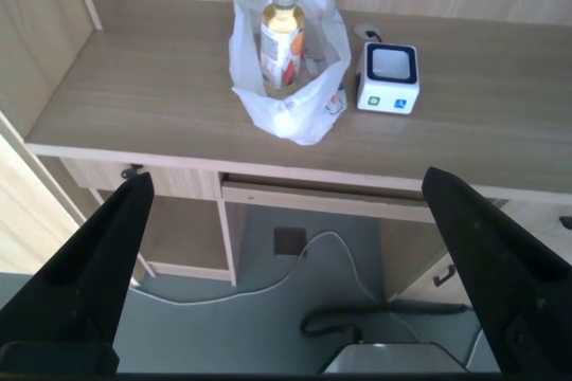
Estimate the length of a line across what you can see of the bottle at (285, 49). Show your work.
Real size: about 6.6 cm
Edges: (261, 48), (302, 50)
Size in the image = sqrt((302 - 261)^2 + (50 - 48)^2) = 41 px
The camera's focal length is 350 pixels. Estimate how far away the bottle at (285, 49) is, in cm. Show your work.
Depth = focal length * real size / size in the image = 350 * 6.6 / 41 = 56.3 cm
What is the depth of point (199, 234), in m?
1.10
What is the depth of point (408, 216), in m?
0.63
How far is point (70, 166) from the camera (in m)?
0.61
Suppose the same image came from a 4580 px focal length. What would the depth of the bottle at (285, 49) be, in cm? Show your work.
Depth = focal length * real size / size in the image = 4580 * 6.6 / 41 = 737.3 cm
